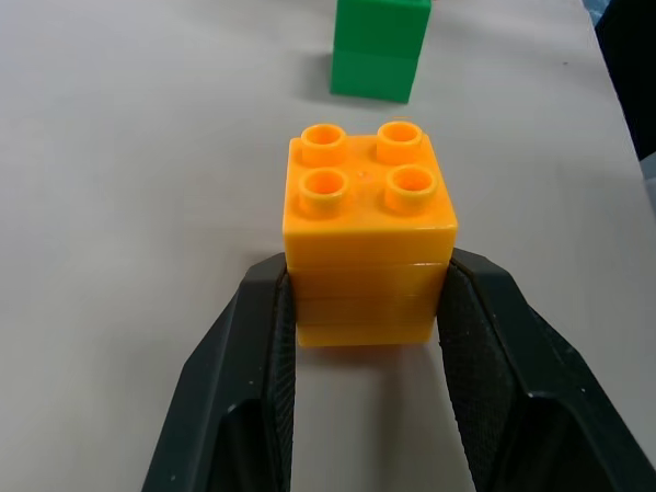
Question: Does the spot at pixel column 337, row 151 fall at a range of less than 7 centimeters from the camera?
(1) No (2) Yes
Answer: (1) No

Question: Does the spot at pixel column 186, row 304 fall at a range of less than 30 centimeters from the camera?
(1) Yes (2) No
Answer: (1) Yes

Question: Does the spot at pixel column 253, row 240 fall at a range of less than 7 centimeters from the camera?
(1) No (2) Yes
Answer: (1) No

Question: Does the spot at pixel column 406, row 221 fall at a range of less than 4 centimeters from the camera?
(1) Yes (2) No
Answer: (2) No

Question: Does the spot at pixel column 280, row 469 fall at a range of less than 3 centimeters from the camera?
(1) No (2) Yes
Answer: (1) No

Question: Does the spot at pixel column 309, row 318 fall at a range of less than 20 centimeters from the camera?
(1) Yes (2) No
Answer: (1) Yes

